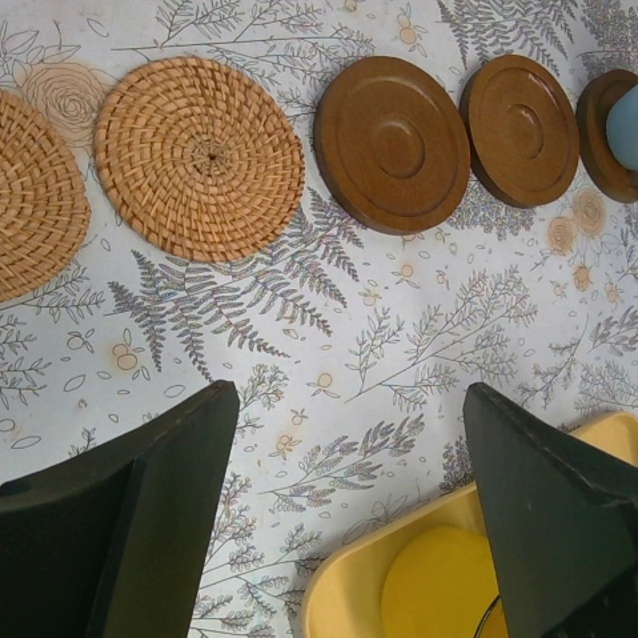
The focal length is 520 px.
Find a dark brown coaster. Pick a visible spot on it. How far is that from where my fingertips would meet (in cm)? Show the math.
Where the fingertips would meet: at (348, 390), depth ≈ 14.9 cm
Dark brown coaster: at (516, 111), depth ≈ 37.4 cm
Forward = object depth − fingertip depth = 37.4 − 14.9 = 22.5 cm
Right of the fingertips ≈ 11.6 cm
Down from the fingertips ≈ -17.4 cm
Distance = √(forward² + right² + down²) = √(22.5² + 11.6² + (-17.4)²) = 30.7 cm
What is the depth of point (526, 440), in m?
0.099
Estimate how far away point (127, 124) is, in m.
0.251
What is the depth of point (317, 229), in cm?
30.2
